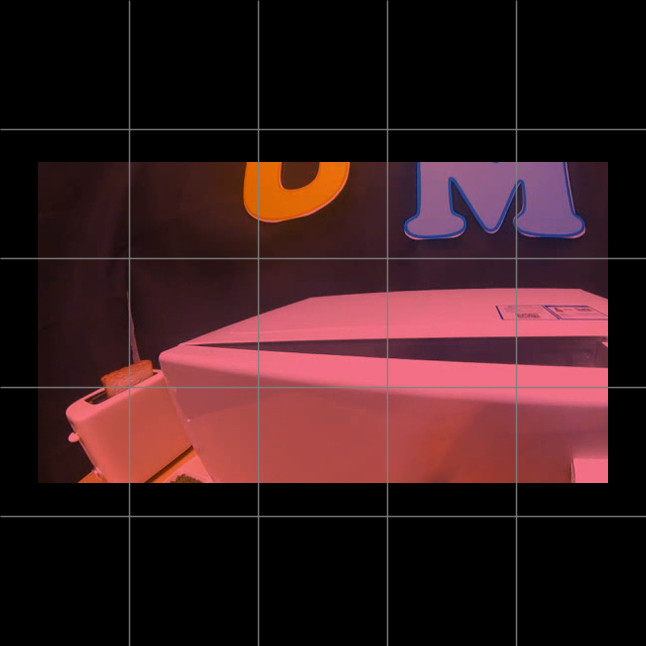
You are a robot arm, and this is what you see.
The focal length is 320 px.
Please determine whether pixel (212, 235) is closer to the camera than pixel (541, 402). No.
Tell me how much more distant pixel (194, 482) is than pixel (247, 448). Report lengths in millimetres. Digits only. 214
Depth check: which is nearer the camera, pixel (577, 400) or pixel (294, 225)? pixel (577, 400)
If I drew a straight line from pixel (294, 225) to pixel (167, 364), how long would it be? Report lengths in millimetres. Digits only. 510
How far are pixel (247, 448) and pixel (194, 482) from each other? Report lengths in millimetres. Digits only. 314
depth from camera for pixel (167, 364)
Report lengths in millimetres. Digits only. 236
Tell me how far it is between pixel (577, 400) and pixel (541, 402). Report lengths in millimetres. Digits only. 14
